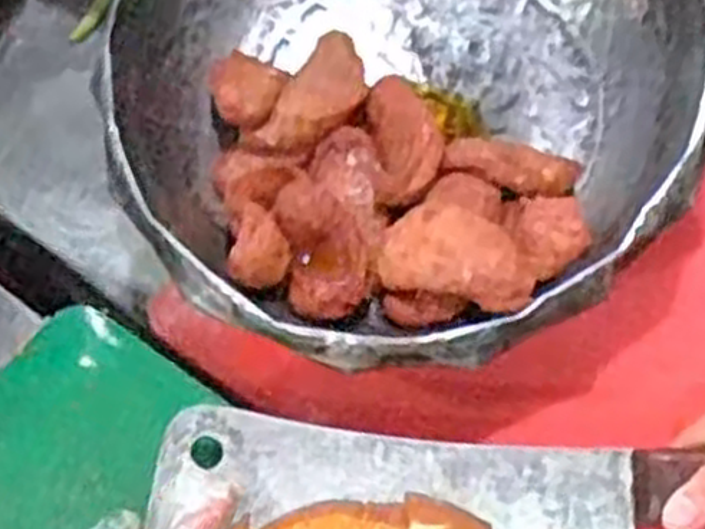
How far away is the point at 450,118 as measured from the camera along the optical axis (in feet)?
1.85

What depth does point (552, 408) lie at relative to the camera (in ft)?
1.63

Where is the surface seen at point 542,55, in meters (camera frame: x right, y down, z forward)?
(0.100, -0.110, 0.557)

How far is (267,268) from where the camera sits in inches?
18.71

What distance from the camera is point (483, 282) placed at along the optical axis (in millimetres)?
468

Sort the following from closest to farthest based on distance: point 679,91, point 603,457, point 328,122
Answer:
1. point 603,457
2. point 679,91
3. point 328,122

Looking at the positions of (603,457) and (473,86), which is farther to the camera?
(473,86)

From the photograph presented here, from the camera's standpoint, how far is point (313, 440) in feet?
1.47

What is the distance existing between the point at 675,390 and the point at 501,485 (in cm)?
11.0

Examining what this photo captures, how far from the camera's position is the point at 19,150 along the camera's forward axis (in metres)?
0.62

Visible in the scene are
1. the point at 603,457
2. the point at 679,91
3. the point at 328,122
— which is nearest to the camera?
the point at 603,457

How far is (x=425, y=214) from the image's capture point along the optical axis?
491 millimetres

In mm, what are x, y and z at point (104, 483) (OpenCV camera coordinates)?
(-109, 97, 484)

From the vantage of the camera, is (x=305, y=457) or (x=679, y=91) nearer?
(x=305, y=457)

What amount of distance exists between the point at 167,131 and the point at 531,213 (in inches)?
7.06

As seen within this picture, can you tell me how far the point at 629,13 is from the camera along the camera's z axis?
0.53m

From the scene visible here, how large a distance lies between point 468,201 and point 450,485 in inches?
5.44

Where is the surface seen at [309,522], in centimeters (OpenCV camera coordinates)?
(-1.7, 10.3, 43.1)

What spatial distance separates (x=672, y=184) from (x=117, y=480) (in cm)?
27.6

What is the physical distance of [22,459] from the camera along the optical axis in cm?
48.7

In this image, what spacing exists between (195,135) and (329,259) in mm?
103

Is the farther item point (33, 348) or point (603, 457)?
point (33, 348)

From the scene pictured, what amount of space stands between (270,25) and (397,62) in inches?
2.77
